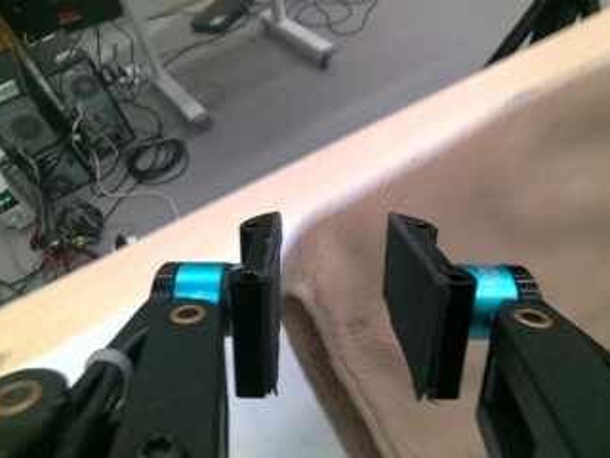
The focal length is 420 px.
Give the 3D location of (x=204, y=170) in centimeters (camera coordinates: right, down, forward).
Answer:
(-34.0, -19.8, 139.8)

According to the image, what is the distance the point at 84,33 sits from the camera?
2.168 meters

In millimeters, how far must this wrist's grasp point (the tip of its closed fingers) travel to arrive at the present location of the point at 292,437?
169

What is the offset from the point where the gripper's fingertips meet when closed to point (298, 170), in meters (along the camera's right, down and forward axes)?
(-0.013, -0.063, 0.284)

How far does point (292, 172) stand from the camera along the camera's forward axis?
397 mm

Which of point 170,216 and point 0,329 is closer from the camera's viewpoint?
point 0,329

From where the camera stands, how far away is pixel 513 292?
0.078 metres

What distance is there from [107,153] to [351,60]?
40.11 inches

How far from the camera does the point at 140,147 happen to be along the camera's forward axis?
5.009 feet

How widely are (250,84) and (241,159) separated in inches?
17.15

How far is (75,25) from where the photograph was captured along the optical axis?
2202mm

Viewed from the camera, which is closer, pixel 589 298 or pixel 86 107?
pixel 589 298

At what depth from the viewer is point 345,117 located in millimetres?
1468

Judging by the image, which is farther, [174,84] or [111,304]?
[174,84]

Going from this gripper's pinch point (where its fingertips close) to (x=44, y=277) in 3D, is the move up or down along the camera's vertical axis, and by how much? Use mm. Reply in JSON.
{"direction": "down", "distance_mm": 140}

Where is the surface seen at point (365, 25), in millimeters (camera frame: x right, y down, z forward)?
(264, -897, 1828)

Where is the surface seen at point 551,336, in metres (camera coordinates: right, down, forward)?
(0.038, 0.017, 0.064)

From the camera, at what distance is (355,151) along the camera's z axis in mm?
400

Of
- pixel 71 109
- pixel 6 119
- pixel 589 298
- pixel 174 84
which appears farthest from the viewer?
pixel 174 84

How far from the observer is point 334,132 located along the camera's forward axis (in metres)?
1.425

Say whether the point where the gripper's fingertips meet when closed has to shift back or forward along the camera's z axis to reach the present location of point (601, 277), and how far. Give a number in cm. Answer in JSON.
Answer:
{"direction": "forward", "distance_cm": 14.0}

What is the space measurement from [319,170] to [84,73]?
128.9cm

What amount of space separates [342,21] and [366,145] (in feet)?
5.614

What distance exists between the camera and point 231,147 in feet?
4.747

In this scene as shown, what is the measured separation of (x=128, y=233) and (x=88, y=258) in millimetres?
135

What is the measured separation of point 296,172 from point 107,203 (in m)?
1.168

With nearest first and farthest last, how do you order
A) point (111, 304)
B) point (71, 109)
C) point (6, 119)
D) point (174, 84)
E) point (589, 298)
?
point (589, 298)
point (111, 304)
point (6, 119)
point (71, 109)
point (174, 84)
